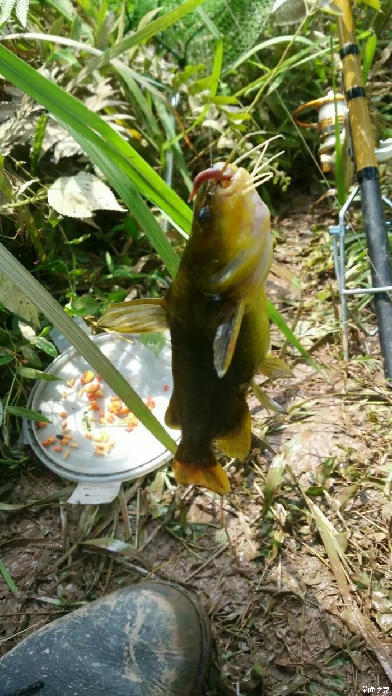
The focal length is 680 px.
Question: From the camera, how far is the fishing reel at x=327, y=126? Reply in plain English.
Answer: It's 61.4 cm away.

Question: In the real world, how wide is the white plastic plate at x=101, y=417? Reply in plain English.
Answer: Maybe 15.2 cm.

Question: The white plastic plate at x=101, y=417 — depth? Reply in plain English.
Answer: 70.9 cm from the camera.

